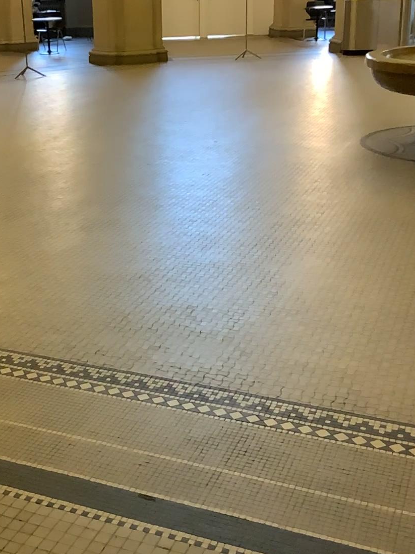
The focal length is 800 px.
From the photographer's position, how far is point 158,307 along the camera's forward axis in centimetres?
392

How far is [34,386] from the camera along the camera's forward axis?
318cm

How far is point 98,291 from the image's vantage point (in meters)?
4.09

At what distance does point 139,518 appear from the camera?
242 centimetres

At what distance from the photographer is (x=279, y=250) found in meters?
4.65

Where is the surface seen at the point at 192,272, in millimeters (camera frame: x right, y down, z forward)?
(-79, -23, 4324)

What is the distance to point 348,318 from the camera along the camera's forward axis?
149 inches

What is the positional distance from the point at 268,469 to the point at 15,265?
2.27 m

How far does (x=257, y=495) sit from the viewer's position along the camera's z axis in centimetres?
254

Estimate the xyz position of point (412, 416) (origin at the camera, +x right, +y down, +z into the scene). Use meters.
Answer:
(0.73, 0.50, 2.97)

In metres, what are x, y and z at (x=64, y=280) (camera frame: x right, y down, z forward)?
(-0.76, 0.02, 4.23)

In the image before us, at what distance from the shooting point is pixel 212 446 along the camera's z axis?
9.19ft

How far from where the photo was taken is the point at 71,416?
2.98m
